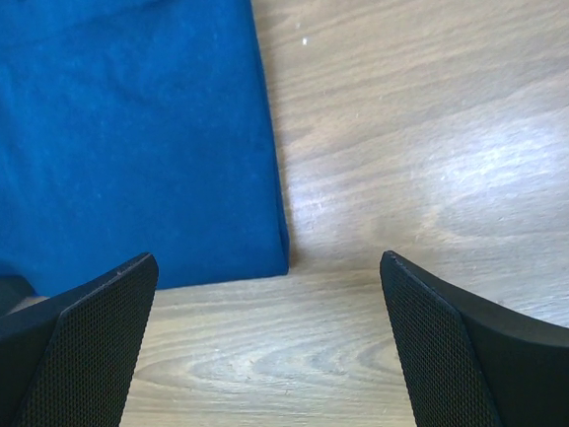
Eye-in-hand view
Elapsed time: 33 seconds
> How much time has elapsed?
33 seconds have elapsed.
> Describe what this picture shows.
A piece of blue cloth lies flat on a wood-grain surface, with the dark tips of a gripper reaching in from the bottom corners.
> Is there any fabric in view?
Yes, there is a piece of fabric in view.
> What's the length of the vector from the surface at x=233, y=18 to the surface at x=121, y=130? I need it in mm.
100 mm.
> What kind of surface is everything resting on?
It is a light brown surface with a wood-grain pattern.
